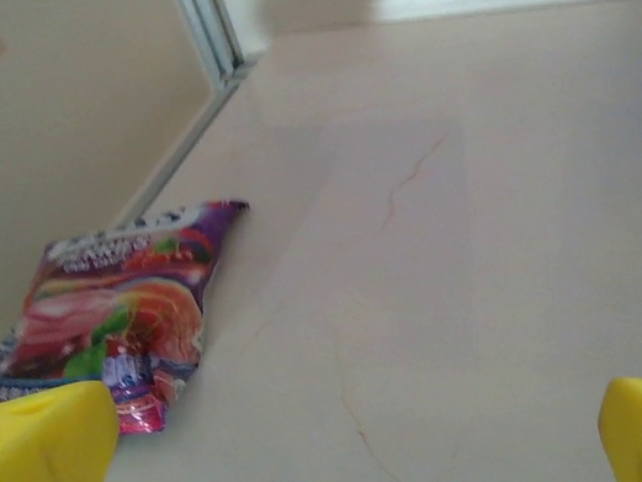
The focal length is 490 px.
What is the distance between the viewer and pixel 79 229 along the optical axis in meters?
0.377

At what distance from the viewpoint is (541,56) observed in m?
0.388

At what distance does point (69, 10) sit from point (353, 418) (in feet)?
1.214

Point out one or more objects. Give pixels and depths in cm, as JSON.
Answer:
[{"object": "pink snack packet", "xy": [115, 313], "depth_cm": 23.1}]

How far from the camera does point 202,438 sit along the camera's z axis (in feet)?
0.724

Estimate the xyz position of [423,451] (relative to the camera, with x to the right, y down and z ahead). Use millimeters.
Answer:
(41, 84, 192)

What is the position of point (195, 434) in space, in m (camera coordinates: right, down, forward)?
(-0.056, 0.087, 0.223)

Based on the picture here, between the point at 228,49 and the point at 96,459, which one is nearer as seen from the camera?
the point at 96,459

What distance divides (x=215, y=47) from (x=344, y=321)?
1.391 ft

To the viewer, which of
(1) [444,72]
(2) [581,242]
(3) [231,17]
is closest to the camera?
(2) [581,242]

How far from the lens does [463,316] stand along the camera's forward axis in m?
0.231

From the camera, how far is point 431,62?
0.423m

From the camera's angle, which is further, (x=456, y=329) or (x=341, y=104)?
(x=341, y=104)

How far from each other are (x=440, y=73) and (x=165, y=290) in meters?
0.294

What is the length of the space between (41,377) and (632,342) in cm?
25.7

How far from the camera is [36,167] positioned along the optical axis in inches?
13.62

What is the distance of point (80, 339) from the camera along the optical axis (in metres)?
0.225

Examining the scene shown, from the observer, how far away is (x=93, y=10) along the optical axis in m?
0.400
